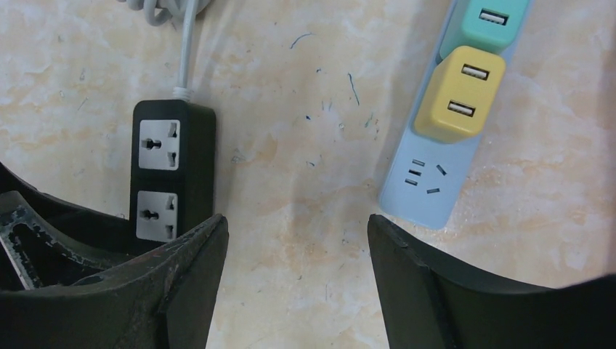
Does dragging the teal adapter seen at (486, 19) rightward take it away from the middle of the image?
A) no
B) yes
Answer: B
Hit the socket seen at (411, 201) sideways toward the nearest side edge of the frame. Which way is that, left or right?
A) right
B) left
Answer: A
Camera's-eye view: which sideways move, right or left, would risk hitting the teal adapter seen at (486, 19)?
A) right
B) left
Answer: A
